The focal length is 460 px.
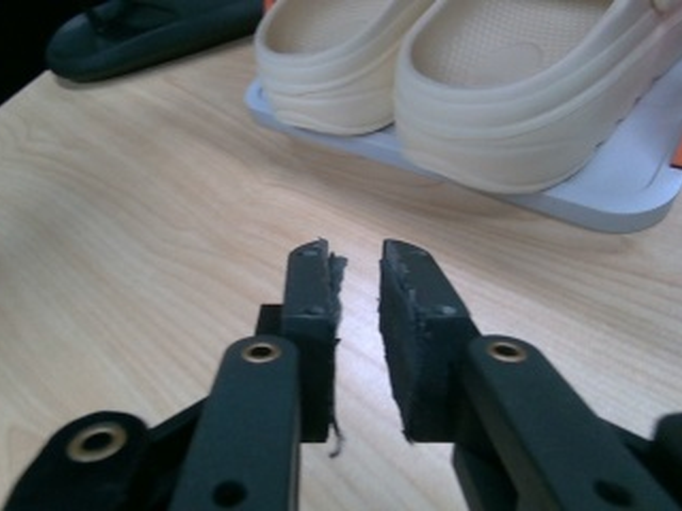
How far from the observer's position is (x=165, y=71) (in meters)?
0.369

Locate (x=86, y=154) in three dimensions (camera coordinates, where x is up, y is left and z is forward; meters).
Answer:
(0.075, 0.188, 0.332)

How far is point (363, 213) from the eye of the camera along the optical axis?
9.15 inches

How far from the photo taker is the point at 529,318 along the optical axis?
0.182 metres

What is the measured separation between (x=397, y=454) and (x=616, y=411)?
0.244ft

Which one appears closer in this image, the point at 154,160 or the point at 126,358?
the point at 126,358

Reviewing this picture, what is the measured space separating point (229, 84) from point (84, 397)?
0.755ft

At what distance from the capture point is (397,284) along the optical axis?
0.090m

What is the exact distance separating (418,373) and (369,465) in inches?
4.11

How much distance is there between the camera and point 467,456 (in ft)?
0.243

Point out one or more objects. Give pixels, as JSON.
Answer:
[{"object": "clogs", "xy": [508, 73]}]

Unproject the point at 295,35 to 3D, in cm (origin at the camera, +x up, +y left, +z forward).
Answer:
(11.8, 2.5, 24.6)

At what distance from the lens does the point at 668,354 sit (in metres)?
0.163

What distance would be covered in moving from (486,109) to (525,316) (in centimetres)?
8.0

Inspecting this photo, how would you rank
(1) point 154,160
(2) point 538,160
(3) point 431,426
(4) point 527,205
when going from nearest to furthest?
(3) point 431,426 < (2) point 538,160 < (4) point 527,205 < (1) point 154,160

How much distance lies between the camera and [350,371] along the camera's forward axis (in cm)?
18.8

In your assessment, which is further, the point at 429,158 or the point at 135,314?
the point at 135,314

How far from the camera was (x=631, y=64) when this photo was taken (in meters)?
0.179
